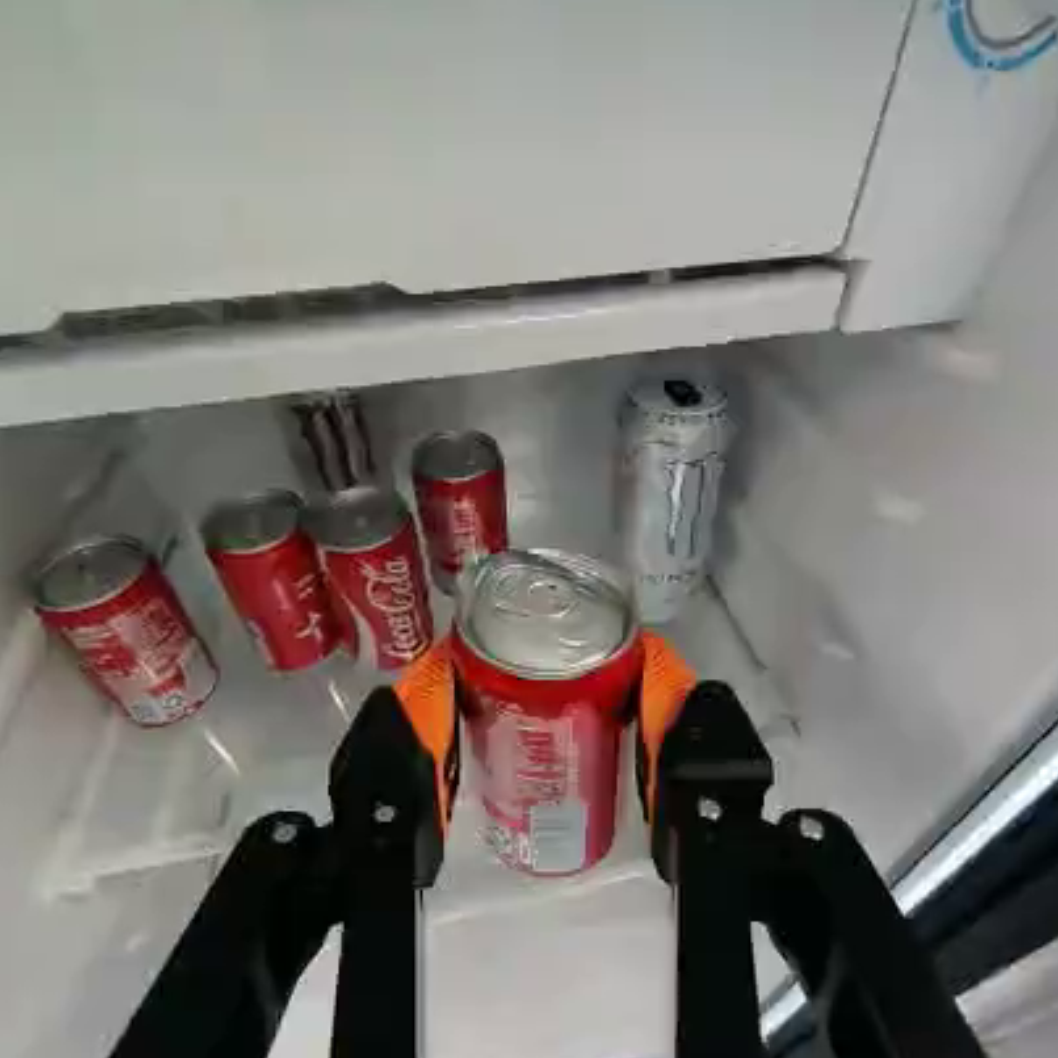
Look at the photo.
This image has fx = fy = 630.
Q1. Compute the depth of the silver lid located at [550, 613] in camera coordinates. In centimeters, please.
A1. Approximately 17.5 cm

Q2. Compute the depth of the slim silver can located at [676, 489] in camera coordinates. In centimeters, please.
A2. Approximately 33.9 cm

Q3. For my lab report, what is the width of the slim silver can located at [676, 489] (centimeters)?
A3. Approximately 4.9 cm

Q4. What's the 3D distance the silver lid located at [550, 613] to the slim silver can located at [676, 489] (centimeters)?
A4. Approximately 18.6 cm

